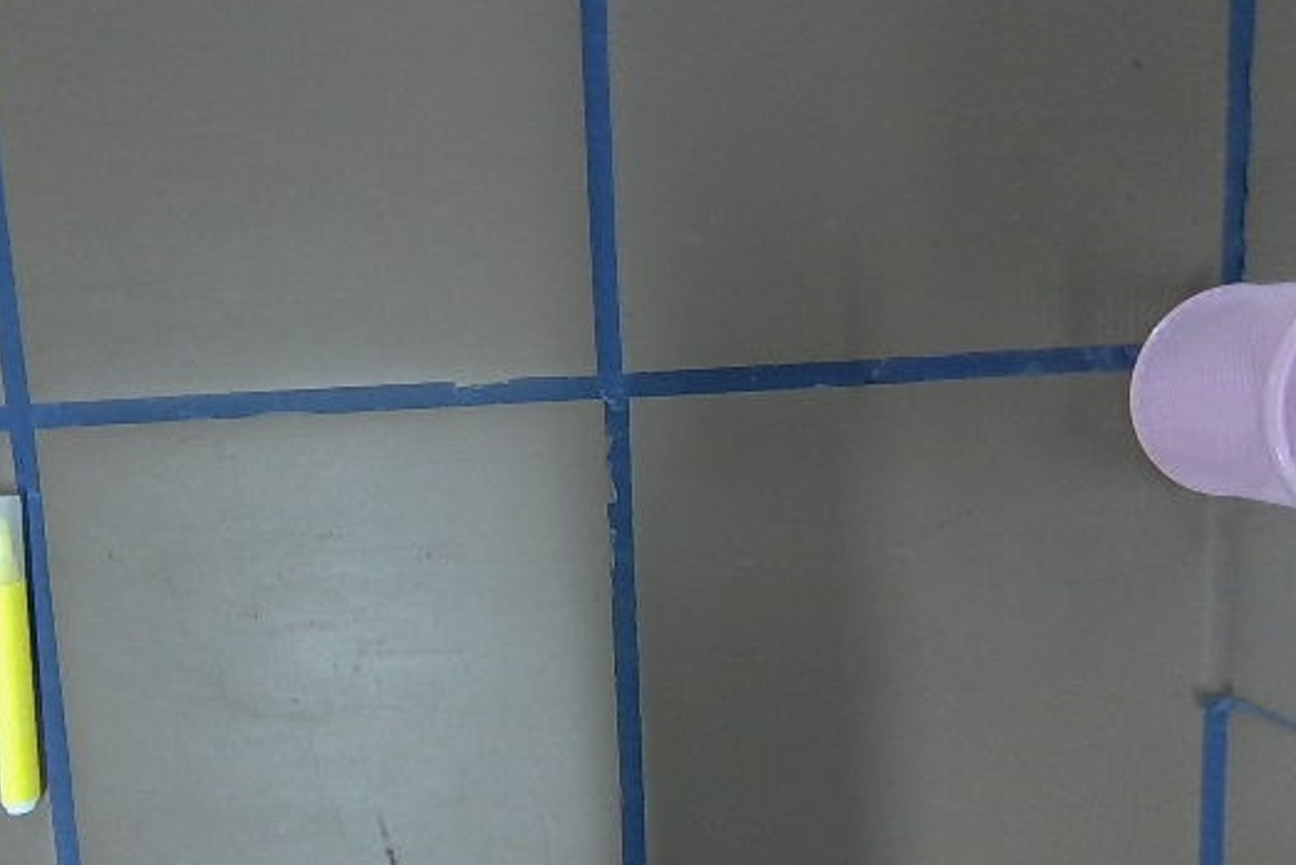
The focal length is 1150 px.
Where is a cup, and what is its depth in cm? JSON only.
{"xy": [1232, 397], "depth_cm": 37.9}
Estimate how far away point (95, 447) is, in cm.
46.5
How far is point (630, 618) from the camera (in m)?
0.470
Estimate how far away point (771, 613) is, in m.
0.468
